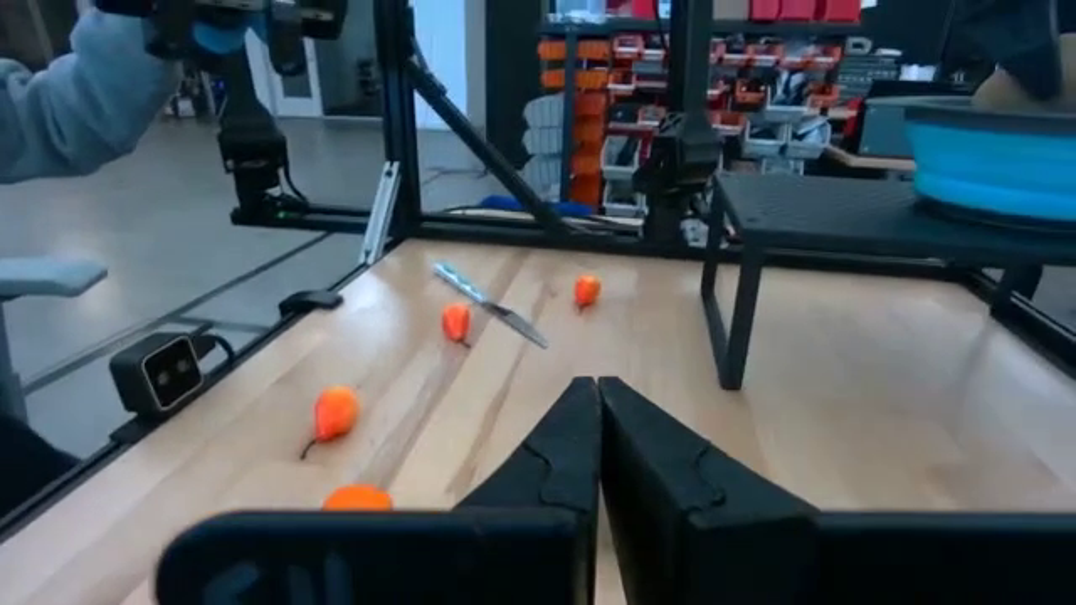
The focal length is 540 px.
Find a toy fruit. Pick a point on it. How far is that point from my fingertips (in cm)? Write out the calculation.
Where the fingertips would meet: pixel (592, 398), depth ≈ 10.9 cm
Toy fruit: pixel (357, 496), depth ≈ 29.1 cm
Forward = object depth − fingertip depth = 29.1 − 10.9 = 18.2 cm
Right of the fingertips ≈ -10.9 cm
Down from the fingertips ≈ 8.4 cm
Straight-line distance = √(forward² + right² + down²) = √(18.2² + (-10.9)² + 8.4²) = 22.8 cm
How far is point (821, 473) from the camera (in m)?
0.355
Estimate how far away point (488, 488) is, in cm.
6.3
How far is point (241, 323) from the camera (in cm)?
239.3
